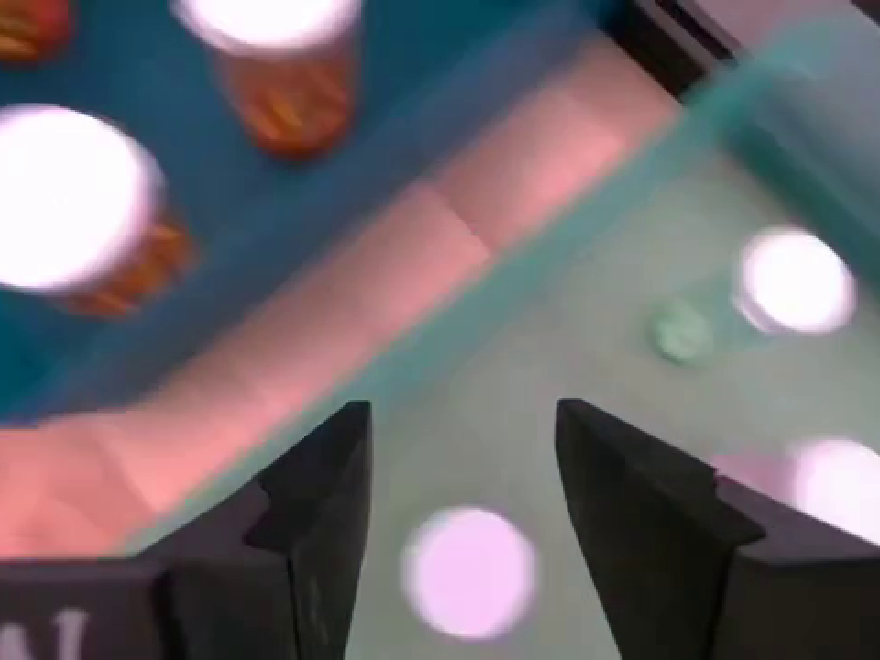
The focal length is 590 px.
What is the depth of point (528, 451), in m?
0.186
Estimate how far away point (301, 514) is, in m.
0.066
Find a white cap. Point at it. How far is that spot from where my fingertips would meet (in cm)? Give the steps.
Where the fingertips would meet: at (477, 432), depth: about 10.9 cm
White cap: at (43, 182), depth: about 13.1 cm
Forward = object depth - fingertip depth = 13.1 - 10.9 = 2.2 cm
Right of the fingertips: about -9.4 cm
Down from the fingertips: about -5.2 cm
Total distance = sqrt(forward^2 + right^2 + down^2) = sqrt(2.2^2 + (-9.4)^2 + (-5.2)^2) = 11.0 cm
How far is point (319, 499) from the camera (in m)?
0.069
